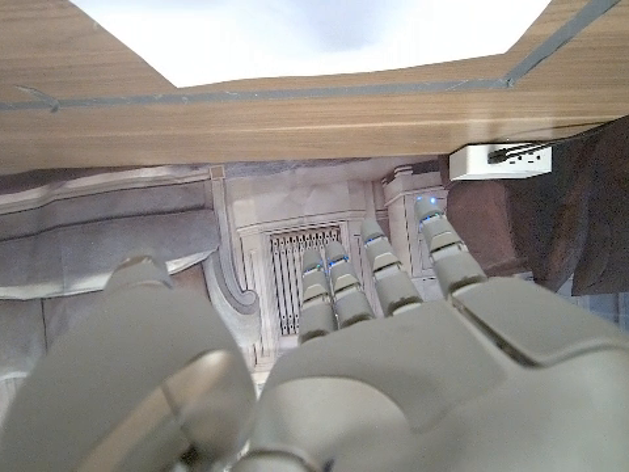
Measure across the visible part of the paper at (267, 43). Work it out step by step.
True span ≈ 28.5 cm
Endpoints: (123, 43), (514, 43)
Span in pixels = 514 - 123 = 391 px
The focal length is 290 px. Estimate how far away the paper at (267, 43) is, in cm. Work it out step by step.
Depth = focal length * true span / span in pixels = 290 * 28.5 / 391 = 21.1 cm
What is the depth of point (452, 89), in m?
0.295
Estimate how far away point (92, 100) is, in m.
0.290
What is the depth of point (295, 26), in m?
0.194
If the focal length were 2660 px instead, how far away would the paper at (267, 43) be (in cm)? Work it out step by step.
Depth = focal length * true span / span in pixels = 2660 * 28.5 / 391 = 193.9 cm
